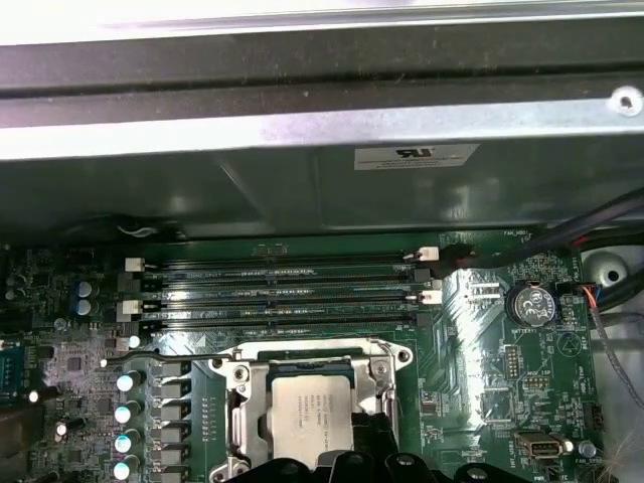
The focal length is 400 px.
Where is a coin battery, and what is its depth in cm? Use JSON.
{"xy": [531, 302], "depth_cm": 19.7}
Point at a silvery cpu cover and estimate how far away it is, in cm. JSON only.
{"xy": [242, 408], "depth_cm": 18.9}
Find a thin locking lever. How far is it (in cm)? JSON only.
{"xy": [172, 357], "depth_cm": 20.0}
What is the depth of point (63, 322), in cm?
20.4
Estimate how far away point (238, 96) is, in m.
0.06
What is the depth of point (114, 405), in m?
0.20
